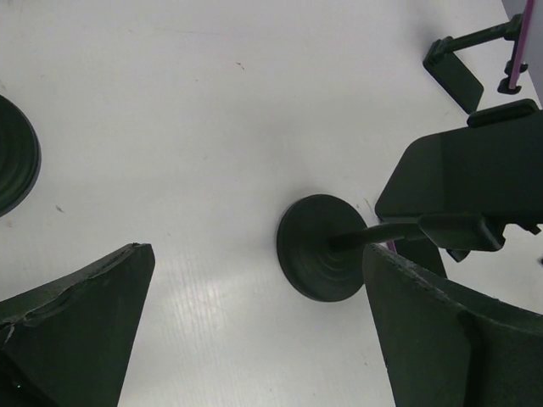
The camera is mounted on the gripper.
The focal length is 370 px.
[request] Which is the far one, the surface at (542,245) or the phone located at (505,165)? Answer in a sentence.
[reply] The surface at (542,245) is the farther one.
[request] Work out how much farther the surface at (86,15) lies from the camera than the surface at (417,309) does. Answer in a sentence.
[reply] It's 242 mm farther away.
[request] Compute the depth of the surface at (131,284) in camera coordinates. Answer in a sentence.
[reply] Its depth is about 127 mm.
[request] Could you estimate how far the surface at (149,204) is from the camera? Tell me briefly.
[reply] Looks like 322 mm.
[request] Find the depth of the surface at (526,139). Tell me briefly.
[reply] 191 mm from the camera.
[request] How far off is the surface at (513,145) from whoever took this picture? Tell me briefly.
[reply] 194 mm from the camera.
